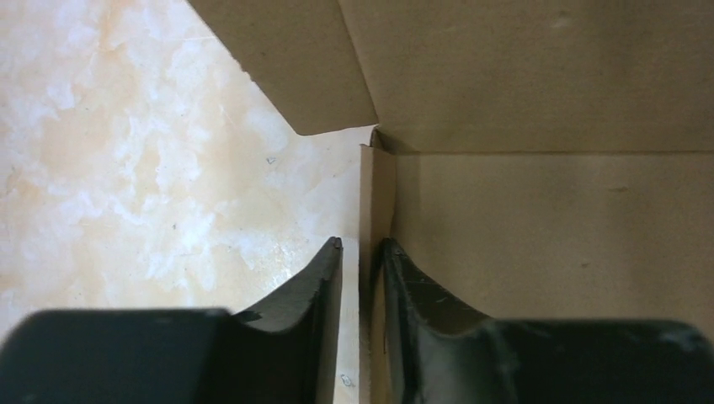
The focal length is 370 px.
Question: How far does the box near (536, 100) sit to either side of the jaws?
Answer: 5.0 centimetres right

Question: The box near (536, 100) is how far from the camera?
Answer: 10.4 centimetres

